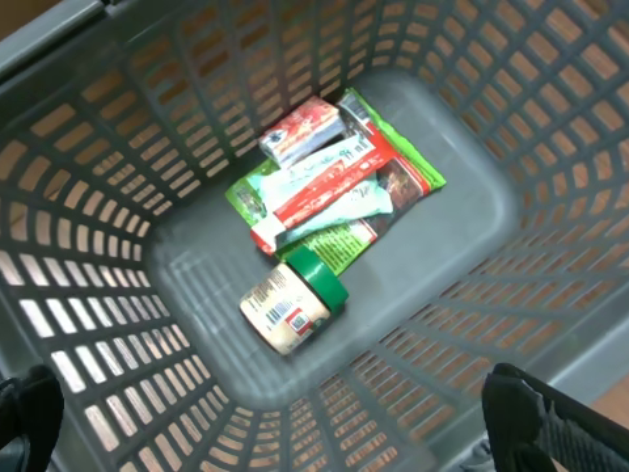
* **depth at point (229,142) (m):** 0.407
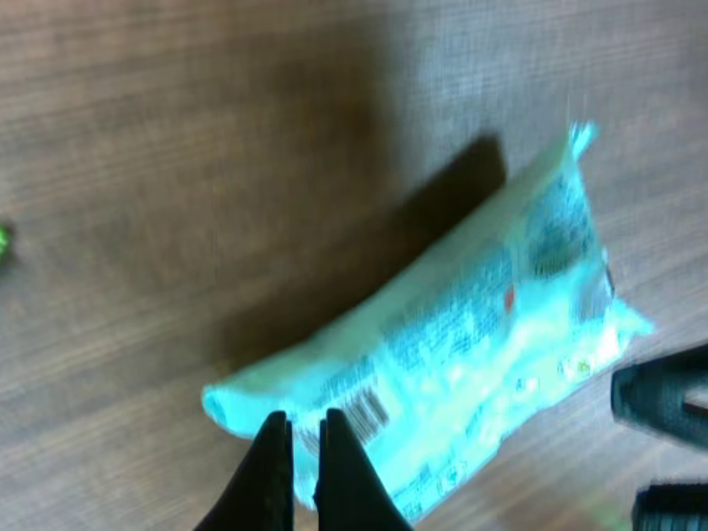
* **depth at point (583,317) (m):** 0.149
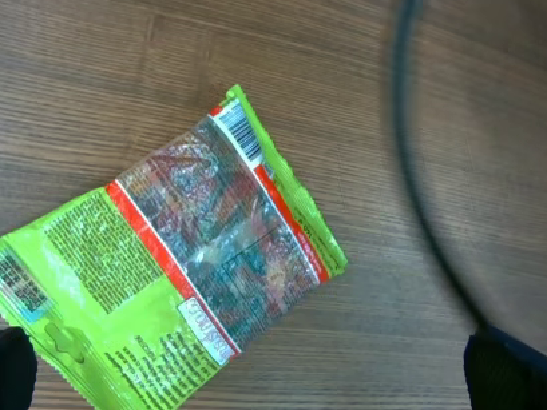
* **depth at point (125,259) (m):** 0.240
